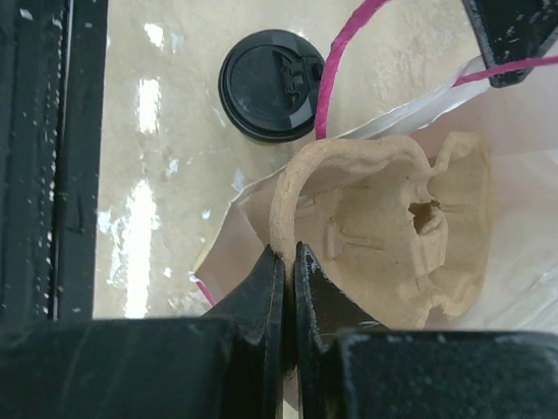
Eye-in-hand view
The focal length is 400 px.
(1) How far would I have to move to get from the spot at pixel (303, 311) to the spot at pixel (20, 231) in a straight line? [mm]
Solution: 403 mm
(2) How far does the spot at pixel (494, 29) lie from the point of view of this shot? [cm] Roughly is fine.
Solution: 15 cm
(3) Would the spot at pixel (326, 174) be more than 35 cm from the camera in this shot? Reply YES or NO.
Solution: NO
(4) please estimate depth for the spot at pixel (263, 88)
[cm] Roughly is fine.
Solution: 31 cm
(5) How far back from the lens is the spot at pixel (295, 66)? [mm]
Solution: 311 mm
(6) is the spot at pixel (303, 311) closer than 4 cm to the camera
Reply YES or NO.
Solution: NO
